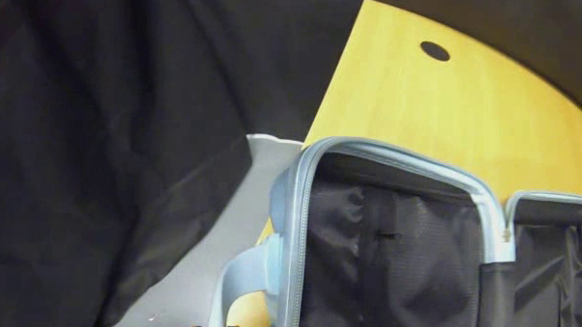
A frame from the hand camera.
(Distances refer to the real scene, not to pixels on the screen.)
1. Measure pixel (367, 258) to pixel (377, 190), straight line. No need to be exact.
6 centimeters
2. Determine whether pixel (427, 80) is positioned farther from the camera than pixel (190, 293).
no
3. I want to know how far pixel (377, 190) is from the camera. No need to be exact.
24 centimeters
4. How far is pixel (427, 80) away from pixel (440, 292)? No need to be exact.
32 centimeters
5. Identify whichever of pixel (133, 135) and pixel (352, 324) lies farther from the camera.
pixel (133, 135)
6. Does pixel (367, 258) lie beyond 32 centimeters of the camera?
no
7. Estimate the true distance between pixel (352, 324) and pixel (133, 135). No need to be exact.
57 centimeters
